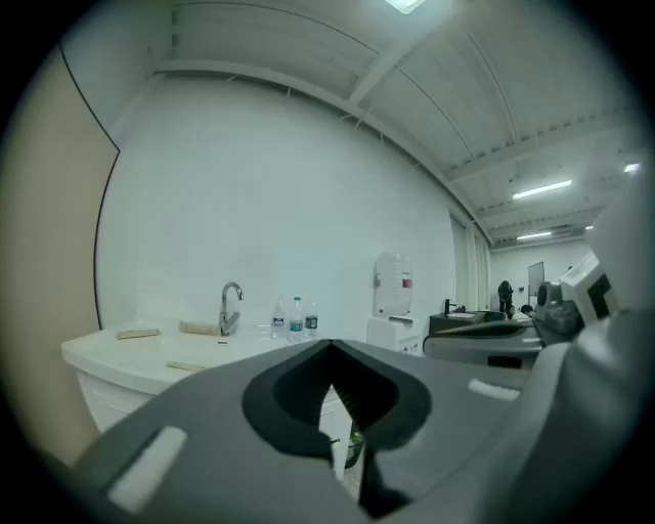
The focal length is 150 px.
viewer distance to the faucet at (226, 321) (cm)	60
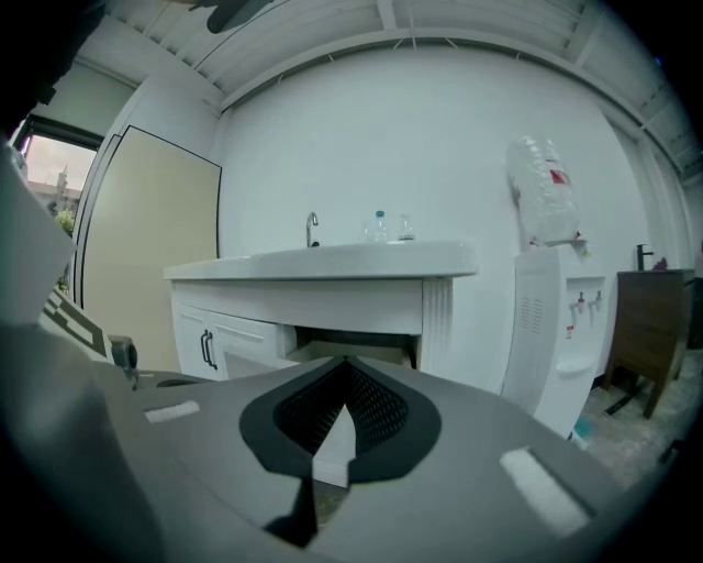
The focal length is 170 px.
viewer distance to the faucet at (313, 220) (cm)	76
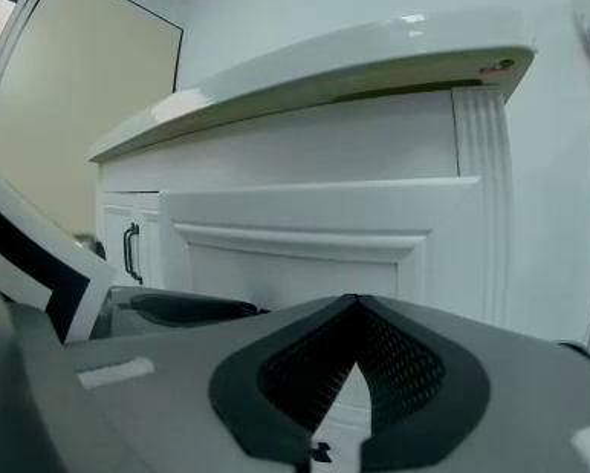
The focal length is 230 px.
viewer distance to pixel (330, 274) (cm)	15
